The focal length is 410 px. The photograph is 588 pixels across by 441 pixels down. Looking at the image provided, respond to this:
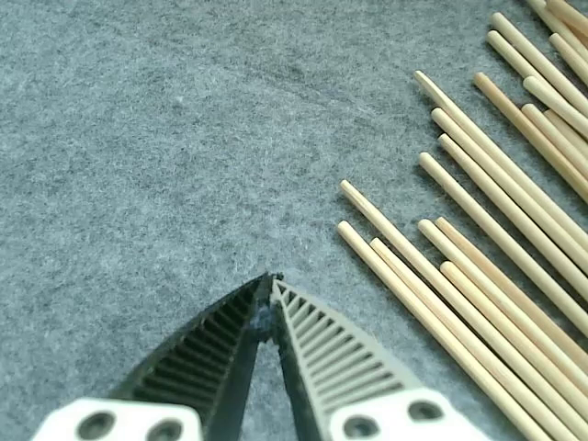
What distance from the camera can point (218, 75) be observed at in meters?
0.208

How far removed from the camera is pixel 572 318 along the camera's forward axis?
0.485 feet

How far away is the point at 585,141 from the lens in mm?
174

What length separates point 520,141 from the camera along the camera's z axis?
18.0 cm

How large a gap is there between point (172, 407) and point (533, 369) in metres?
0.126

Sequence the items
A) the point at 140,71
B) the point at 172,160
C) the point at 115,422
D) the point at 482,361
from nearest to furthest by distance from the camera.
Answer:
the point at 115,422 < the point at 482,361 < the point at 172,160 < the point at 140,71

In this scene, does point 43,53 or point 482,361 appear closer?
point 482,361

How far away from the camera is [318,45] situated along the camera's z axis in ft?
0.687

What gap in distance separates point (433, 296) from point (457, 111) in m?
0.083

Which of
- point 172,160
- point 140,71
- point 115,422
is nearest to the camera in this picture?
point 115,422

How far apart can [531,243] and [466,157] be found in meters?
0.043

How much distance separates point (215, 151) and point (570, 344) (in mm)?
159

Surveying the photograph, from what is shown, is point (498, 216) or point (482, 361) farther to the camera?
point (498, 216)

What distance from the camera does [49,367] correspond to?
157mm

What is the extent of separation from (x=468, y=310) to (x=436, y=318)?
1.2 centimetres

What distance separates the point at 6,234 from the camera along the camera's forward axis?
7.09 inches

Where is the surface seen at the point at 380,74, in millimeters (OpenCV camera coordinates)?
(41, -71, 199)

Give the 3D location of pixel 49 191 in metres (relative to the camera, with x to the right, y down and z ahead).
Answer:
(-0.110, -0.014, 0.188)

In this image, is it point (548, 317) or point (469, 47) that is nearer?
point (548, 317)

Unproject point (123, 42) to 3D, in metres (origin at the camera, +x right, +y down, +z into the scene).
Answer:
(-0.091, -0.096, 0.222)

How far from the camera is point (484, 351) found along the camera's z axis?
0.146 metres

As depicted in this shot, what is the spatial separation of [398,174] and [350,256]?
1.69 inches

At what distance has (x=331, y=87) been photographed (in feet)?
0.652
